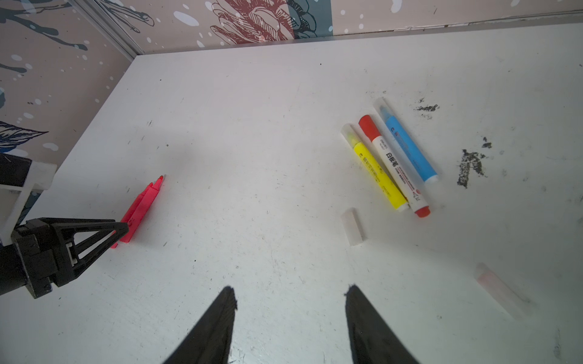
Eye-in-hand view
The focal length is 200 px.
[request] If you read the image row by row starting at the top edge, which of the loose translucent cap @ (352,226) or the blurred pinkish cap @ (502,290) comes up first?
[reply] The loose translucent cap
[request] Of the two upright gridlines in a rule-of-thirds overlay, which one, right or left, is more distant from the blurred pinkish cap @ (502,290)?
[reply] Left
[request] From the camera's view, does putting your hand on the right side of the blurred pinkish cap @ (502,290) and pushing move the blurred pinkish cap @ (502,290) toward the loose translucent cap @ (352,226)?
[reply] Yes
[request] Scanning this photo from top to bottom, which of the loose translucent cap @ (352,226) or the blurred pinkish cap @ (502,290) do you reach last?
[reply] The blurred pinkish cap
